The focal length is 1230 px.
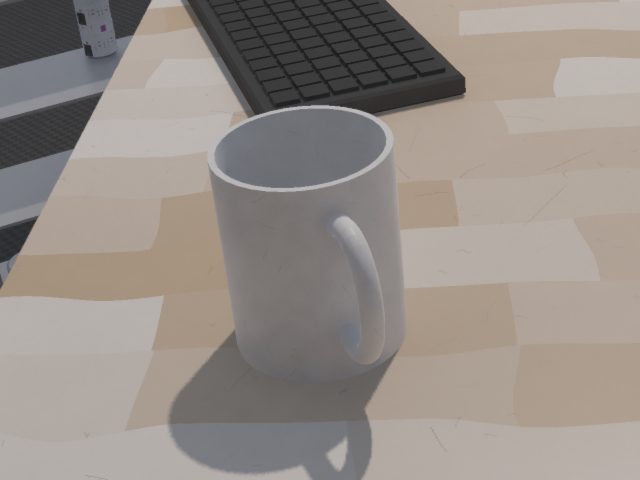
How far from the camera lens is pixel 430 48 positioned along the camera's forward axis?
2.659 ft

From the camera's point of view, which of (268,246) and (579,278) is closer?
(268,246)

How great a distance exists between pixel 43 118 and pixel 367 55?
6.250ft

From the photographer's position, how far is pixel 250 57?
2.689 feet

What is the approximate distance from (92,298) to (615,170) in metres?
0.290

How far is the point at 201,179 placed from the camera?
71.4 centimetres

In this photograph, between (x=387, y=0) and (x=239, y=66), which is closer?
(x=239, y=66)

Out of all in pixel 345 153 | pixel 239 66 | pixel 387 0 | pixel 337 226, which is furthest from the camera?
pixel 387 0

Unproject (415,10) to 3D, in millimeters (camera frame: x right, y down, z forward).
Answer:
(71, -170, 910)

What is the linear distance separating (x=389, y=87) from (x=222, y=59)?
0.150m

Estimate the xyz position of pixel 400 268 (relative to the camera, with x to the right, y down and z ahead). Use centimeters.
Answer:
(3.6, 1.3, 54.4)

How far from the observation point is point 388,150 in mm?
512

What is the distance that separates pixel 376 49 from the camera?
2.658ft

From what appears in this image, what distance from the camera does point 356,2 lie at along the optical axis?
0.889 m

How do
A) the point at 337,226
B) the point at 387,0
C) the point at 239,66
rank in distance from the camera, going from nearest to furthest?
1. the point at 337,226
2. the point at 239,66
3. the point at 387,0

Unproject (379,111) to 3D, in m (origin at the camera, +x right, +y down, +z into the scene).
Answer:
(0.037, -0.080, 0.766)

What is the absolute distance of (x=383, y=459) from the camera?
0.492 meters

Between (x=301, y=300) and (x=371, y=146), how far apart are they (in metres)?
0.080

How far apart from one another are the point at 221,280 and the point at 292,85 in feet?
0.669

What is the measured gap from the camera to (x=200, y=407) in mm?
532

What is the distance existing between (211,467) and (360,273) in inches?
3.99

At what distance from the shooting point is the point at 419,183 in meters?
0.684
